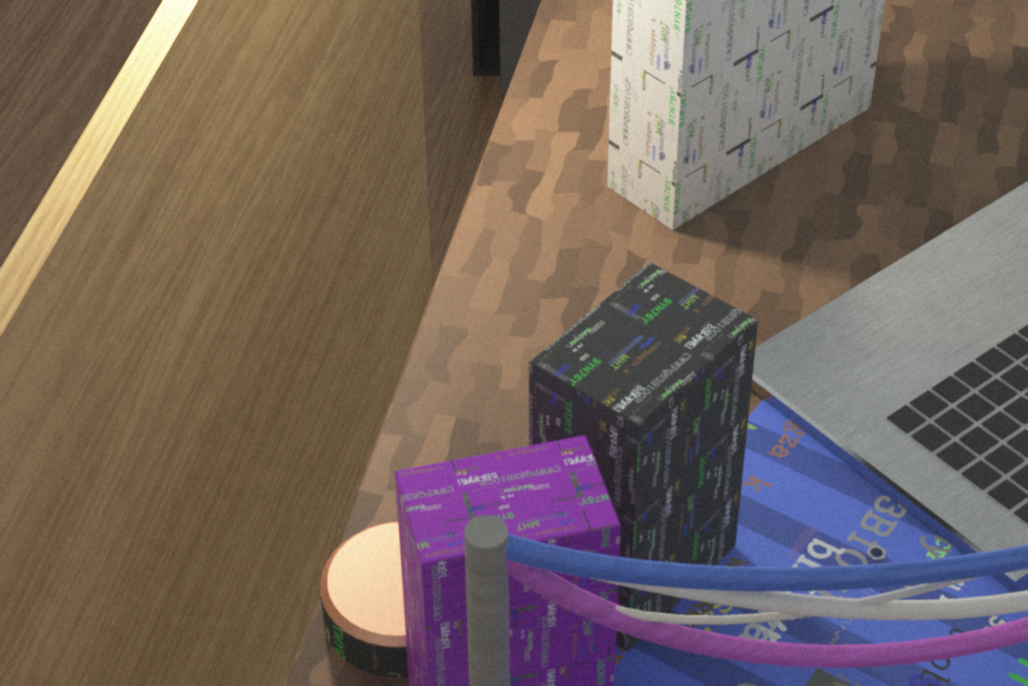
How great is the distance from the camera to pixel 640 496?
3.326 feet

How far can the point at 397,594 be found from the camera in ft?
3.54

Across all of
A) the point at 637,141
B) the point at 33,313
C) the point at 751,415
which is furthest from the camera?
the point at 637,141

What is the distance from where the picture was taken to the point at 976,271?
1.29 metres

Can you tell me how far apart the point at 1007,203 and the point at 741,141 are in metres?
0.17

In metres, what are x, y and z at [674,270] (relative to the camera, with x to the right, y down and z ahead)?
(0.101, -0.046, 1.316)

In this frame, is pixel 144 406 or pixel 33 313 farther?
pixel 144 406

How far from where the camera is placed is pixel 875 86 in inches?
57.29

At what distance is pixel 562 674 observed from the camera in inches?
39.46

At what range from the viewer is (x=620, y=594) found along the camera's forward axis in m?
1.07

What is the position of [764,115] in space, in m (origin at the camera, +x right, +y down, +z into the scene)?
(0.162, -0.147, 1.347)

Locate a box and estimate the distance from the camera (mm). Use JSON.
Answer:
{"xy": [655, 417], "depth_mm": 986}

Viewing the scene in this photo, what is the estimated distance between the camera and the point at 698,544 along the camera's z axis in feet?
3.61

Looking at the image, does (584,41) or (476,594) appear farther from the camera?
(584,41)

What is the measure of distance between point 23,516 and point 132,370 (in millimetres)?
156

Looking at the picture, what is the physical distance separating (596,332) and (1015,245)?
40.2cm

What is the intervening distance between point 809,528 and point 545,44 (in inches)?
19.13

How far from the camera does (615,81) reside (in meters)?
1.31
